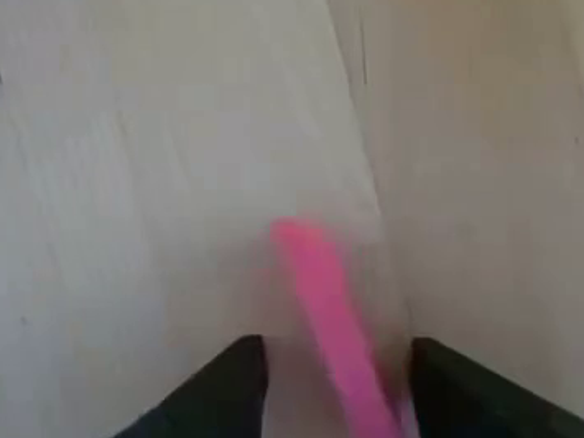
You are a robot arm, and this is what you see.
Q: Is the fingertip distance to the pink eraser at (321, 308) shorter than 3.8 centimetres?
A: yes
